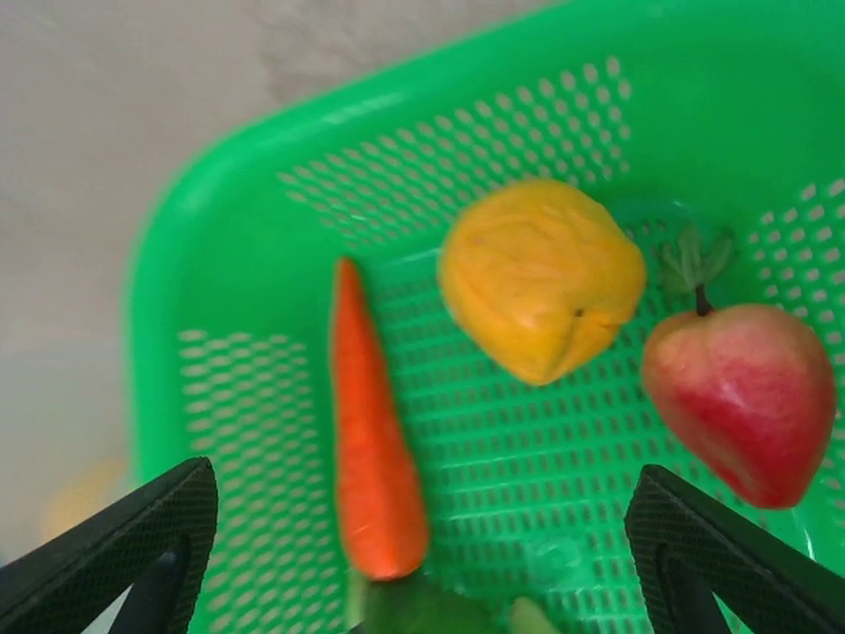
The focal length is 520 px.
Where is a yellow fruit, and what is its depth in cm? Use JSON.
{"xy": [541, 278], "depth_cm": 17.3}
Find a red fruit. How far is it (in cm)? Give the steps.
Position in the image: (740, 398)
Opposite edges: (692, 450), (809, 330)
Apparent size = √((809 - 692)² + (450 - 330)²) = 168 px
True size ≈ 5.5 cm
Distance = focal length · true size / apparent size = 520 · 5.5 / 168 = 17.0 cm
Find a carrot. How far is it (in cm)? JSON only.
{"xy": [371, 423], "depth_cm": 23.5}
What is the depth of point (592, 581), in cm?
22.0
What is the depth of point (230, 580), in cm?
20.1
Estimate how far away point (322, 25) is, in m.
0.305
